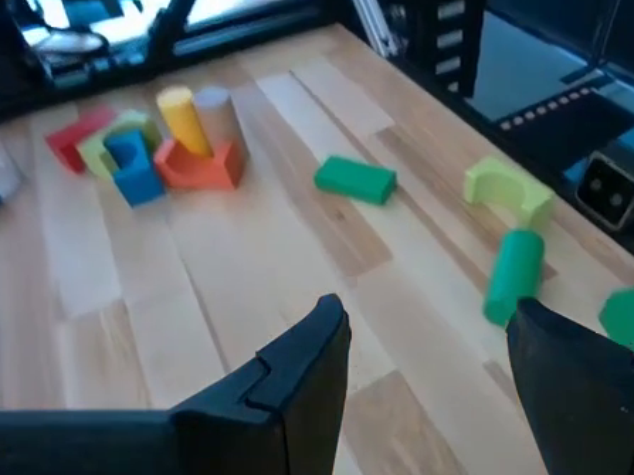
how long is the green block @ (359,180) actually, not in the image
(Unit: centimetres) 6 cm end to end.
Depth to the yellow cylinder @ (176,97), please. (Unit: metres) Close to 0.37 m.
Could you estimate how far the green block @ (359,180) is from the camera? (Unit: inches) It's roughly 14 in from the lens.
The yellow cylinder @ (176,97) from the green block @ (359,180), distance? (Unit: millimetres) My estimate is 163 mm.
